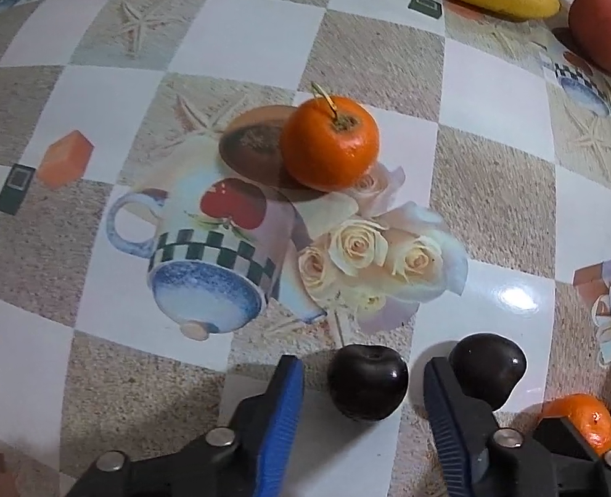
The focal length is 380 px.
I'm checking: the surface at (541,176) further than 7 centimetres from the camera? Answer yes or no.
=> Yes.
I'm checking: the surface at (414,483) further than 5 centimetres from the camera? Answer yes or no.
=> Yes.
I'm checking: the surface at (122,467) further than 3 centimetres from the camera? Answer yes or no.
=> Yes.
I'm checking: the surface at (401,20) further than 10 centimetres from the camera? Answer yes or no.
=> Yes.
I'm checking: the surface at (305,155) further than 5.7 centimetres from the camera? Answer yes or no.
=> Yes.
I'm checking: the surface at (444,268) further than 7 centimetres from the camera? Answer yes or no.
=> Yes.
Depth of the surface at (380,329) from the viewer? Give it in centimetres. Reply in plain English.
=> The surface at (380,329) lies at roughly 13.8 centimetres from the camera.
Give an estimate of the distance between the surface at (305,155) and the surface at (401,20). Give it in centimetres. Reply in plain English.
=> The segment joining the surface at (305,155) and the surface at (401,20) has a length of 11.9 centimetres.
